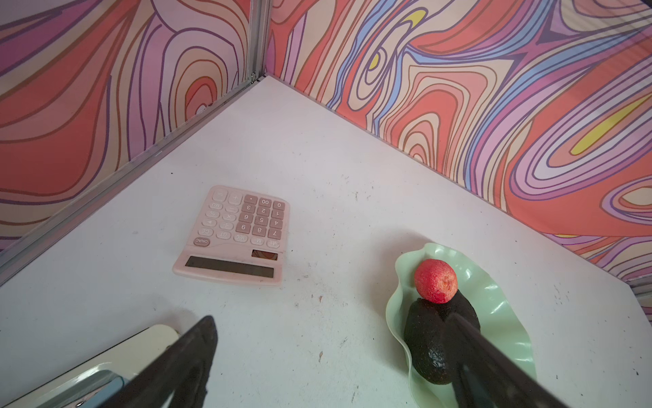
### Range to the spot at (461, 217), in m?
The spot at (461, 217) sits about 0.540 m away.

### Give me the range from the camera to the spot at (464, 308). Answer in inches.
The spot at (464, 308) sits about 13.1 in away.

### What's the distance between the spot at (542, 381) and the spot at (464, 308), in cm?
20.9 cm or so.

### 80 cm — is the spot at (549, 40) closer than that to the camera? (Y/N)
Y.

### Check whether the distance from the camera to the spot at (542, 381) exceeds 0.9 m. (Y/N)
N.

